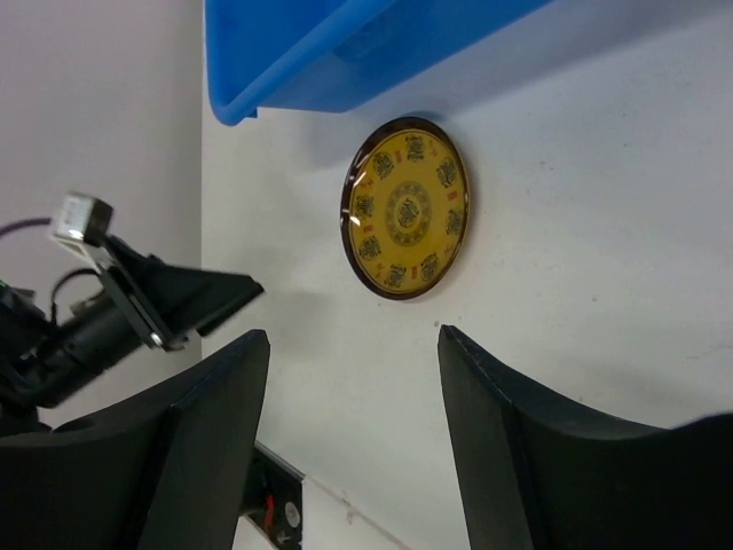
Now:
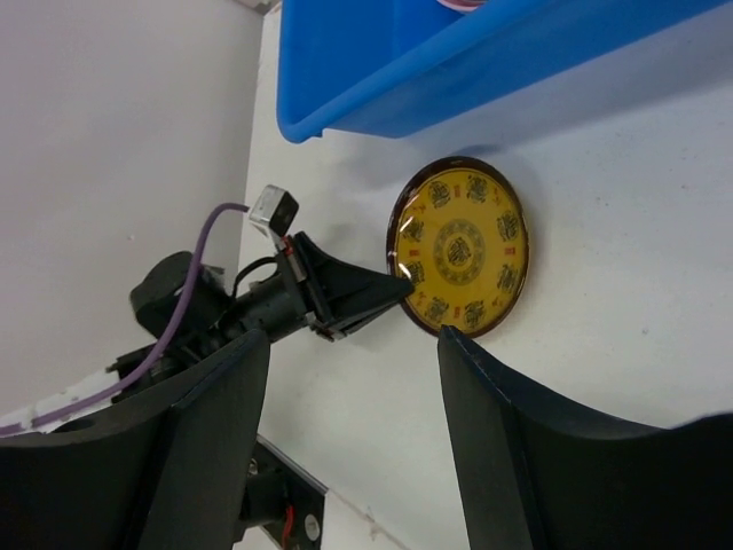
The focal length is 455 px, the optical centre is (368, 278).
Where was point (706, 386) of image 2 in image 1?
[655, 349]
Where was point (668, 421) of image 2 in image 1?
[621, 387]
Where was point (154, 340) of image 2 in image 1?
hidden
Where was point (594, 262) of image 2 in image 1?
[542, 229]
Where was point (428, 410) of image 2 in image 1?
[393, 391]
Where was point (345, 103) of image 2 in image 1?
[272, 79]
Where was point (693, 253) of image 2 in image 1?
[638, 213]
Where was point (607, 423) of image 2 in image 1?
on the gripper
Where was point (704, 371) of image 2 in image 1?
[654, 334]
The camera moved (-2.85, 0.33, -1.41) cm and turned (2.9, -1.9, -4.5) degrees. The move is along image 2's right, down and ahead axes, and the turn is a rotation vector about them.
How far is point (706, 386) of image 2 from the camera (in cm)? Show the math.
In image 1: (655, 349)
Lens distortion: small
Corrected for the turn = (655, 349) rotated by (-2.9, 1.9, 4.5) degrees = (672, 398)
Disparity in x = 672 − 706 = -34 px
Pixels from centre = 672 − 368 = 304 px
Depth = (focal length × move right − pixels from centre × move ahead) / disparity = (455 × (-2.85) − 304 × (-1.41)) / (-34) = (-1296.75 − (-428.64)) / (-34) = -868.11 / (-34) = 25.5 cm
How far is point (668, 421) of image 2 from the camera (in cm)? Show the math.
In image 1: (621, 387)
Lens distortion: small
Corrected for the turn = (621, 387) rotated by (-2.9, 1.9, 4.5) degrees = (634, 435)
Disparity in x = 634 − 668 = -34 px
Pixels from centre = 634 − 368 = 266 px
Depth = (focal length × move right − pixels from centre × move ahead) / disparity = (455 × (-2.85) − 266 × (-1.41)) / (-34) = (-1296.75 − (-375.06)) / (-34) = -921.69 / (-34) = 27.1 cm
